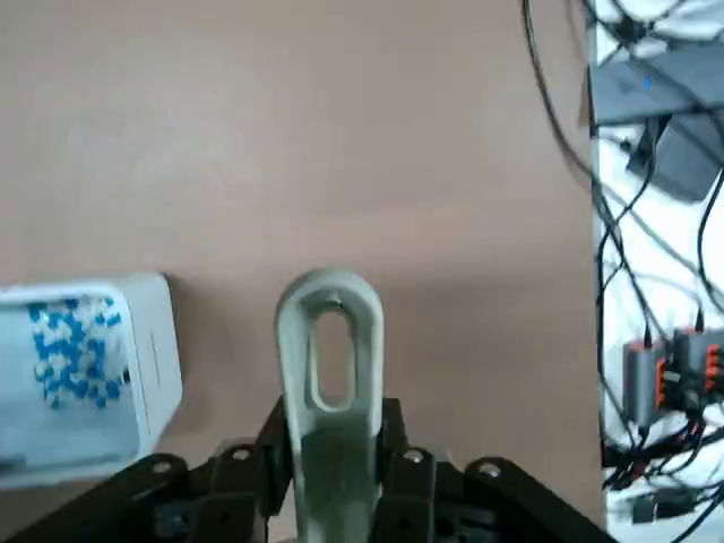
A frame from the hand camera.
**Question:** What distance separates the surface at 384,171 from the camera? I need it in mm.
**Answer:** It's 453 mm away.

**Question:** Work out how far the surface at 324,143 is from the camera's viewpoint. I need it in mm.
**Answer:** Its depth is about 441 mm.

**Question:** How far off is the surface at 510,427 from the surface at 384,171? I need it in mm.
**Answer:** ~328 mm

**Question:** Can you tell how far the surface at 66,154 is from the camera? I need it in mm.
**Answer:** It's 409 mm away.

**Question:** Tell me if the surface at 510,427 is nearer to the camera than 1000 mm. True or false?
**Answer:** true

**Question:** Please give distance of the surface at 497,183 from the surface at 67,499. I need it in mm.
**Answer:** About 564 mm apart.

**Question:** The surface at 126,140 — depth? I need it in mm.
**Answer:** I'd estimate 415 mm.

